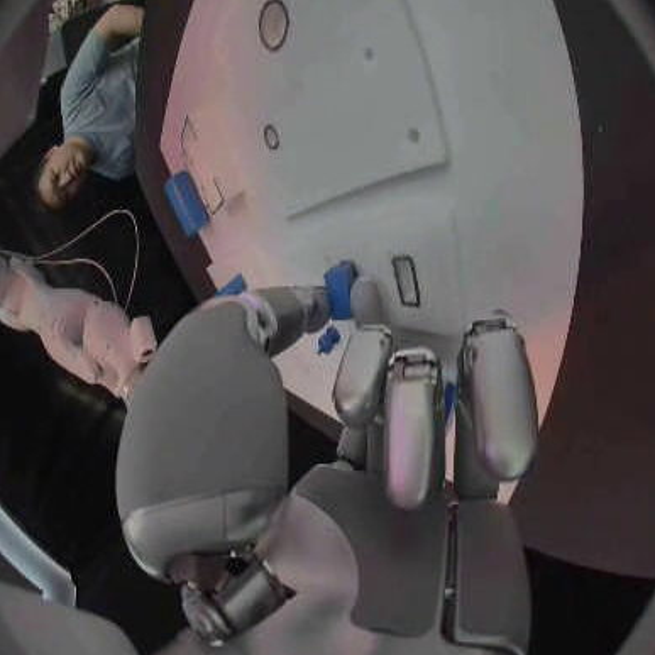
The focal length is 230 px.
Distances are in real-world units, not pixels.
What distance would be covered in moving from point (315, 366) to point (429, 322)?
0.17m

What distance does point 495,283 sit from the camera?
0.280ft

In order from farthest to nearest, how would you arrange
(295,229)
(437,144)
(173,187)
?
(173,187) → (295,229) → (437,144)

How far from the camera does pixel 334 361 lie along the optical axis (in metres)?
0.23

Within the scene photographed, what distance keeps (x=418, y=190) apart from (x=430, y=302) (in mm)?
43

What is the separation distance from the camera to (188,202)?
211mm

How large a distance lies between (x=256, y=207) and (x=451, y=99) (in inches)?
5.75

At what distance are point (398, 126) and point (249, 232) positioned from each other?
0.15 m

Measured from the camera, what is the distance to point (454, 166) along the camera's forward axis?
0.07 m

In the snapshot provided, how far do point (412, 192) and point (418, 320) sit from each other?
5.4 centimetres

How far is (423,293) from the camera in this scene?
107mm

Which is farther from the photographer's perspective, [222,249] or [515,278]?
[222,249]

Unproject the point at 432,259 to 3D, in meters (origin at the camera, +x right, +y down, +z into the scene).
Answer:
(0.047, -0.024, 0.095)

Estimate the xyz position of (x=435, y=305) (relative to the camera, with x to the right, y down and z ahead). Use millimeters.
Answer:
(53, -9, 106)

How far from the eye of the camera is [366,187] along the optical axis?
104 mm

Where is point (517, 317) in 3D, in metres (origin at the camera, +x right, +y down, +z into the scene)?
(0.088, -0.004, 0.086)

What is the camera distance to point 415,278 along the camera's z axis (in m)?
0.11

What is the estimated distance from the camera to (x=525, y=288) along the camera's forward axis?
7.6 centimetres

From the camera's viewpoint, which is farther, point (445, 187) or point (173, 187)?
point (173, 187)

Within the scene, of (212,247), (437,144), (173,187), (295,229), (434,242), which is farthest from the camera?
(212,247)

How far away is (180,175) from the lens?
0.20 metres

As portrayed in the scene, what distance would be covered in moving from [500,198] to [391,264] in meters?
0.06
